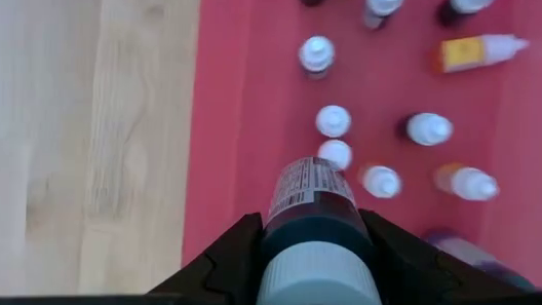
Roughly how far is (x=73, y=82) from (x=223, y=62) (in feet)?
0.368

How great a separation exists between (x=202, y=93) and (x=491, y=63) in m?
0.181

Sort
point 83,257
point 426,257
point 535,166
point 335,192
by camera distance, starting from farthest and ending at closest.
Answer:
point 83,257, point 535,166, point 335,192, point 426,257

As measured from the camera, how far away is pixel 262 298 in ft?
0.221

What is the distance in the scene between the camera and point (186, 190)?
0.236 m

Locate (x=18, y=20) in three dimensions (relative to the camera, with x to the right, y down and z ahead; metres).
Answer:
(-0.183, -0.096, 0.244)

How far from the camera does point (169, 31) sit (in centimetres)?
23.1

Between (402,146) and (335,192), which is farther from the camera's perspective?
(402,146)

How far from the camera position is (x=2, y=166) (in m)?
0.254

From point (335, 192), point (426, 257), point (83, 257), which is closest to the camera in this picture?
point (426, 257)

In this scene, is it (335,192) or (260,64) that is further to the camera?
(260,64)

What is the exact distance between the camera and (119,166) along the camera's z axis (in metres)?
0.242

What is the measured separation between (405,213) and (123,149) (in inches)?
7.93

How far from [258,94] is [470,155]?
0.470 ft

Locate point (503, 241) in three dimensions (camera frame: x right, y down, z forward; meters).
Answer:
(0.151, 0.058, 0.210)

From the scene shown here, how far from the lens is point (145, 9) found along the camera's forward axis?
0.233 m

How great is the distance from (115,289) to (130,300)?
254 mm

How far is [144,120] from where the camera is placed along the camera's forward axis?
9.34 inches

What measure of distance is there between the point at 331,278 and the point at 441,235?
0.594 ft

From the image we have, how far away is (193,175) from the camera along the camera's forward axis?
235mm

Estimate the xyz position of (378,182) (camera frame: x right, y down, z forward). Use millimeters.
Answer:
(57, 16, 177)

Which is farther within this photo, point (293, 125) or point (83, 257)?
point (83, 257)

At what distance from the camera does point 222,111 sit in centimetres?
22.9
